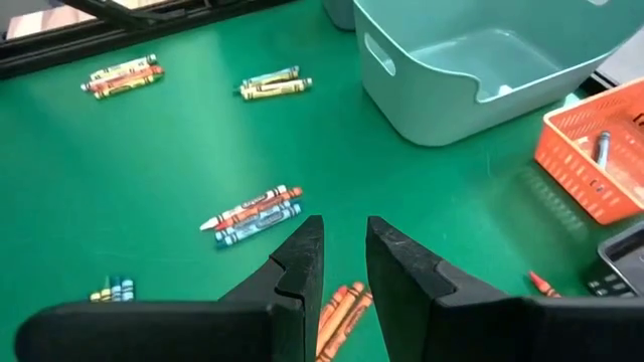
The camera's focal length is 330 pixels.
Say the depth of the point at (240, 83). Answer in cm.

About 44.3 centimeters

Which one is farther, camera-wise: the point at (635, 210) or the point at (205, 77)?

The point at (205, 77)

I want to know how far the point at (221, 118) is from the camera. Answer in cm.

About 41.0 centimeters

Estimate how far from the lens the point at (436, 235) is. Answer in cm.

About 30.7 centimeters

Say the depth of the point at (112, 142). Answer in cm.

About 39.7 centimeters

